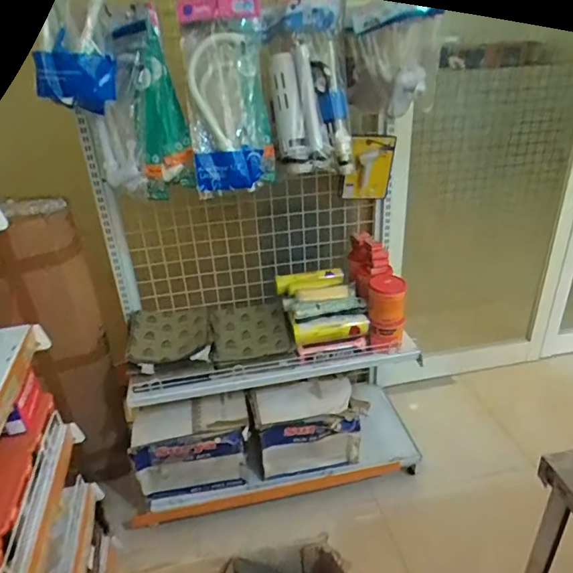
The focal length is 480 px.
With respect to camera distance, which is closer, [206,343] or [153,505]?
[206,343]

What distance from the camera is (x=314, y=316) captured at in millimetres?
1543

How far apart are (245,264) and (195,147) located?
0.578 metres

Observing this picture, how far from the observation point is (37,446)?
2.653 ft

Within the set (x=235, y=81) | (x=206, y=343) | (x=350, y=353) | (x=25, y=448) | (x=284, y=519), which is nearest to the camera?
(x=25, y=448)

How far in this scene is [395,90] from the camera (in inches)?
48.16

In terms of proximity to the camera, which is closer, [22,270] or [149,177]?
[149,177]

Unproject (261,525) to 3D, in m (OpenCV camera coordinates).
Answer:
(-0.092, 0.876, 1.770)

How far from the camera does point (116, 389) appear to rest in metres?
1.788

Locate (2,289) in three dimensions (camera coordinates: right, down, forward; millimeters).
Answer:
(-885, 9, 1505)

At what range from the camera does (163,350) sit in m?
1.473

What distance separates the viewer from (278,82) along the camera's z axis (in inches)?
49.35

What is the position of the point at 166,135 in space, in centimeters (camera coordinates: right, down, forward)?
(-30.5, -38.3, 122.5)

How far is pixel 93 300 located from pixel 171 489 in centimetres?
68.7

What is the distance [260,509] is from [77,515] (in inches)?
35.86

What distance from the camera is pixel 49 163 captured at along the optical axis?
1466 mm

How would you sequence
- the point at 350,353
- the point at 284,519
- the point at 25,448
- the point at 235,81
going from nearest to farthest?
the point at 25,448, the point at 235,81, the point at 350,353, the point at 284,519

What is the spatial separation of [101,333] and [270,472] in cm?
77.1

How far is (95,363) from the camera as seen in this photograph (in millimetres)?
1727

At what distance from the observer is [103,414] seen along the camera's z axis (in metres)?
1.781

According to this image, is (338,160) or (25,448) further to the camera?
(338,160)

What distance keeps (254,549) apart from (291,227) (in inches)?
46.99

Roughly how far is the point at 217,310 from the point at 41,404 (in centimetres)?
89.8
